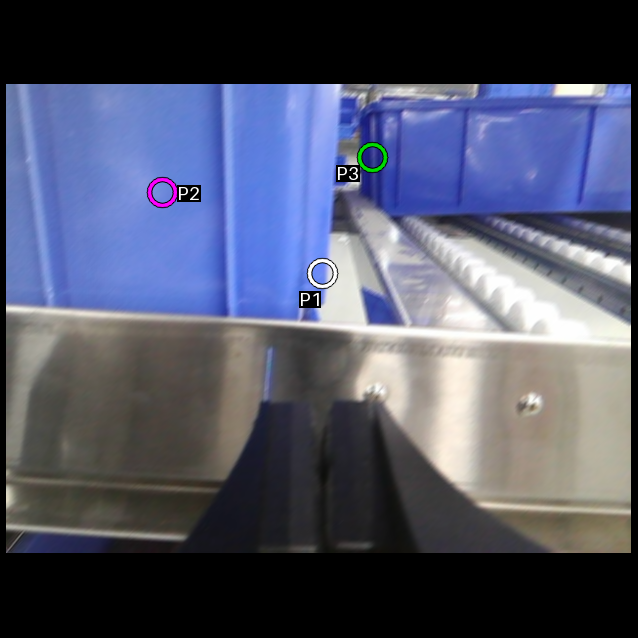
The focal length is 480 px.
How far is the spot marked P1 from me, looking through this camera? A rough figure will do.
21 cm
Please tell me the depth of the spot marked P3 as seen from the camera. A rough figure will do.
84 cm
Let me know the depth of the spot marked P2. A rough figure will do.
20 cm
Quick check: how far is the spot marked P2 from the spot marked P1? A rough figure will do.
7 cm
